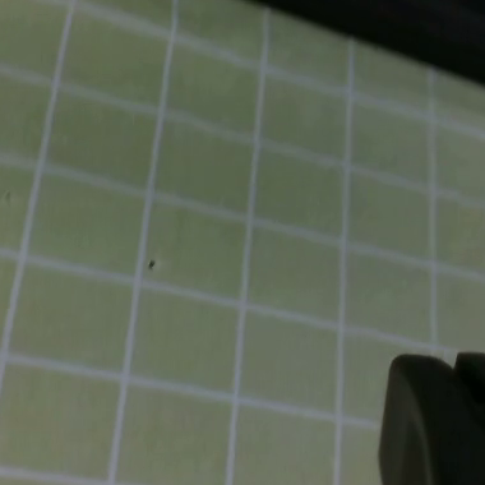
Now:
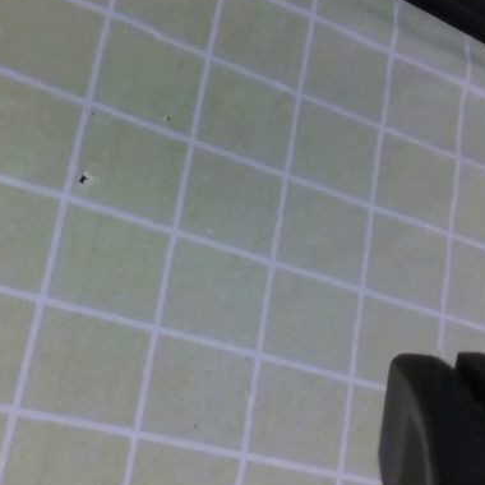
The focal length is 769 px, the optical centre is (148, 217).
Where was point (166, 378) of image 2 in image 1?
[250, 447]
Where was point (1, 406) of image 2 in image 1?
[98, 482]
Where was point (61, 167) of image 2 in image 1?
[131, 255]
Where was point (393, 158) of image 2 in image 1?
[447, 218]
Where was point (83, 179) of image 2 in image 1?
[152, 264]
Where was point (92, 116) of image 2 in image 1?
[154, 207]
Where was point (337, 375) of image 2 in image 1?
hidden
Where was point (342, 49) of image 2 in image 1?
[382, 121]
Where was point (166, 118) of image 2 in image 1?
[222, 200]
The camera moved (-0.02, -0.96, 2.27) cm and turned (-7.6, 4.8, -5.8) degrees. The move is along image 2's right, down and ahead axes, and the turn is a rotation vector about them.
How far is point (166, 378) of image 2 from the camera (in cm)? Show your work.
Same point in image 1: (250, 447)
Lens distortion: small
Corrected for the turn = (250, 447) rotated by (7.6, -4.8, 5.8) degrees = (165, 344)
Disparity in y = 344 − 378 = -34 px
Pixels from centre = 344 − 217 = 127 px
Depth = (focal length × move down − pixels from centre × move ahead) / disparity = (769 × (-0.96) − 127 × 2.27) / (-34) = (-738.24 − 288.29) / (-34) = -1026.53 / (-34) = 30.2 cm
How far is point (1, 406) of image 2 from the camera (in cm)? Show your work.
Same point in image 1: (98, 482)
Lens distortion: small
Corrected for the turn = (98, 482) rotated by (7.6, -4.8, 5.8) degrees = (15, 365)
Disparity in y = 365 − 406 = -41 px
Pixels from centre = 365 − 217 = 148 px
Depth = (focal length × move down − pixels from centre × move ahead) / disparity = (769 × (-0.96) − 148 × 2.27) / (-41) = (-738.24 − 335.96) / (-41) = -1074.2 / (-41) = 26.2 cm
